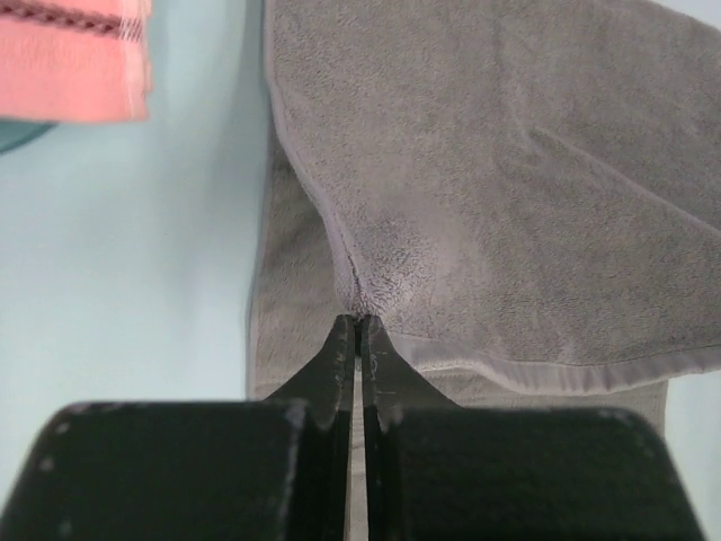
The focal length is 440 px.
the surface at (539, 311) camera distance:
27 cm
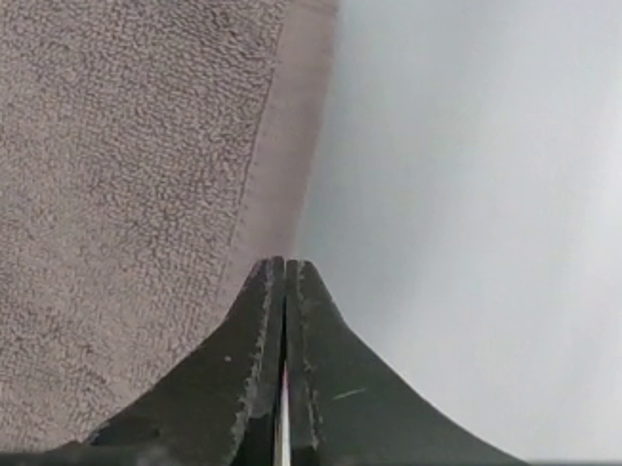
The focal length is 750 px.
the surface at (498, 104) camera distance:
21 cm
